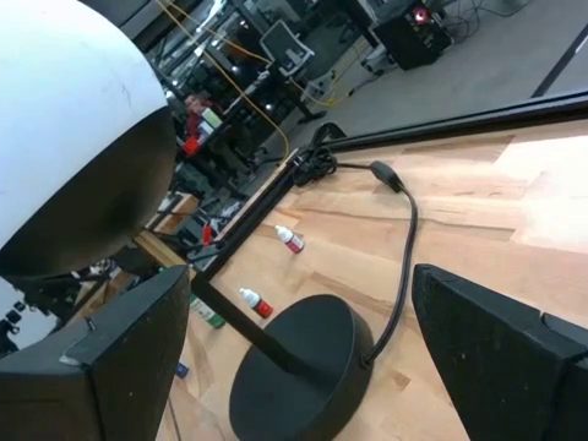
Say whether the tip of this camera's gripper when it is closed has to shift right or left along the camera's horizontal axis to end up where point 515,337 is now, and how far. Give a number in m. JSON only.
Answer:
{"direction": "right", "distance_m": 0.036}

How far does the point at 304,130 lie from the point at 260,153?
62.8cm

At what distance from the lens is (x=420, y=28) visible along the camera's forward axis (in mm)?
3544

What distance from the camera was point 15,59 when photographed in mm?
200

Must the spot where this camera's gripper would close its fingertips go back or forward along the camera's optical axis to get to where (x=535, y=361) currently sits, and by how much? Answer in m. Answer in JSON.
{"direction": "back", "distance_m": 0.038}

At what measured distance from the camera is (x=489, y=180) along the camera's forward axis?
0.39m

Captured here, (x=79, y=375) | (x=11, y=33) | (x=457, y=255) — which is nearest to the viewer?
(x=79, y=375)

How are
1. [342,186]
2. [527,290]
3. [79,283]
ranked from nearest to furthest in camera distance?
1. [527,290]
2. [342,186]
3. [79,283]

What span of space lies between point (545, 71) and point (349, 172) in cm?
209.6

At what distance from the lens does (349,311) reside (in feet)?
1.16

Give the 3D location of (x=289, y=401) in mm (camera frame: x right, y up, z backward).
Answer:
(-4, -149, -329)

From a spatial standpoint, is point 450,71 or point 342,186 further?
point 450,71

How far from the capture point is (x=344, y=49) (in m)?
4.75

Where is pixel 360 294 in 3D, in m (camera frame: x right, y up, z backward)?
(0.066, -0.074, -0.404)

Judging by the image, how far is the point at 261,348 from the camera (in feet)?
1.16

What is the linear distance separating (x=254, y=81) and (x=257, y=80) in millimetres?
41

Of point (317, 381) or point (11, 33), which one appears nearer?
point (11, 33)

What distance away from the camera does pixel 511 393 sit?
0.08 m

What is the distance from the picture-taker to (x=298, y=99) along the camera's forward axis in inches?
176.81

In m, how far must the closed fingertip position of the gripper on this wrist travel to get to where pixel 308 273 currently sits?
0.41

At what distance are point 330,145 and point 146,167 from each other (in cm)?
52.0

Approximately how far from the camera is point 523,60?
2.43 m

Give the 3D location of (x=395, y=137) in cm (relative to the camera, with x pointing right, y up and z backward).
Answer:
(14.5, 11.9, -58.4)

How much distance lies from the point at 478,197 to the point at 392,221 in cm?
10.0

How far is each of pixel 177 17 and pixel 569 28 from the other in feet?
10.57

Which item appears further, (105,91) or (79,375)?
(105,91)

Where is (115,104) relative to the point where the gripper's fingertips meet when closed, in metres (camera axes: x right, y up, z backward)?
(-0.111, 0.088, -0.123)
